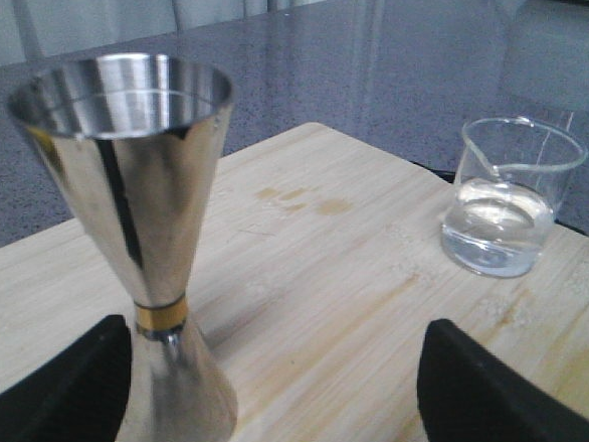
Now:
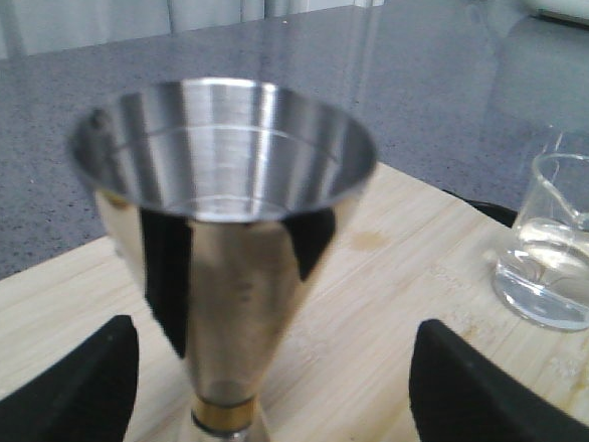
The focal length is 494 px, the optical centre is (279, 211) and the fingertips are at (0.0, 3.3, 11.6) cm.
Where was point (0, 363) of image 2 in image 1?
[5, 308]
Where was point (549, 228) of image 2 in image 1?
[485, 186]
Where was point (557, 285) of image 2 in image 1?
[497, 238]
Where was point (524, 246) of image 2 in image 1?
[465, 205]
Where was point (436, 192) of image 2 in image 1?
[404, 163]
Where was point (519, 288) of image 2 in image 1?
[463, 242]
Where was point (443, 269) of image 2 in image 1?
[398, 228]
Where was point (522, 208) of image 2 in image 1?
[457, 170]
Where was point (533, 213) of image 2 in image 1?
[471, 175]
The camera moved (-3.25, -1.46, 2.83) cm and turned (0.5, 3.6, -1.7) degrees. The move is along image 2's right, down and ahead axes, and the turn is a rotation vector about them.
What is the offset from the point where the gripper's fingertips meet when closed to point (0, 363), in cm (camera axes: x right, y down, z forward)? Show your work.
Match in image 1: (5, 308)
Lens distortion: small
With the camera's turn undone = (5, 308) rotated by (-0.5, -3.6, 1.7) degrees = (-41, 307)
Shift in y = 307 − 363 = -56 px
Pixels from centre = 307 − 211 = 96 px
Depth = (focal length × move down − pixels from centre × move ahead) ÷ shift = (494 × (-1.46) − 96 × 2.83) ÷ (-56) = (-721.24 − 271.68) ÷ (-56) = -992.92 ÷ (-56) = 17.7 cm
Right of the camera = (x − centre x) × depth ÷ focal length = (0 − 279) × 17.7 ÷ 494 = -10.0 cm
Down from the camera = (y − centre y) × depth ÷ focal length = (363 − 211) × 17.7 ÷ 494 = 5.4 cm
From the fingertips = (right, down, depth) − fingertips = (-10.0, 5.4, 17.7) − (0.0, 3.3, 11.6) = (-10.0, 2.1, 6.1) cm
Between the fingers? no
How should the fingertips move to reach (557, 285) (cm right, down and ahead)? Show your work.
Match in image 1: (497, 238)
Lens distortion: small
With the camera's turn undone = (497, 238) rotated by (-0.5, -3.6, 1.7) degrees = (460, 247)
Shift in x = 460 − 557 = -97 px
Pixels from centre = 460 − 279 = 181 px
Depth = (focal length × move right − pixels from centre × move ahead) ÷ shift = (494 × (-3.25) − 181 × 2.83) ÷ (-97) = (-1605.5 − 512.23) ÷ (-97) = -2117.73 ÷ (-97) = 21.8 cm
Right of the camera = (x − centre x) × depth ÷ focal length = (557 − 279) × 21.8 ÷ 494 = 12.3 cm
Down from the camera = (y − centre y) × depth ÷ focal length = (285 − 211) × 21.8 ÷ 494 = 3.3 cm
From the fingertips = (right, down, depth) − fingertips = (12.3, 3.3, 21.8) − (0.0, 3.3, 11.6) = (12.3, 0.0, 10.2) cm
Between the fingers? no
